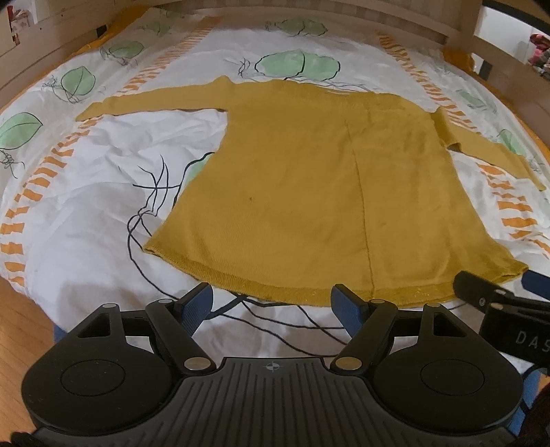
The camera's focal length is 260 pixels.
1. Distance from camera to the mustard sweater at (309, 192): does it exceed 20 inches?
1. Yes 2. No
2
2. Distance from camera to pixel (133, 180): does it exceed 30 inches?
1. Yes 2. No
2
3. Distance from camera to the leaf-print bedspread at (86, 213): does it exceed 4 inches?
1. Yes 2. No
1
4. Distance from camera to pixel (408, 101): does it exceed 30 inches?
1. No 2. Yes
1
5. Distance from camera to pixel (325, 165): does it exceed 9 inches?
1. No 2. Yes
2
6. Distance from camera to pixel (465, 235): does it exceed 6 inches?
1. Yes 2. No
1
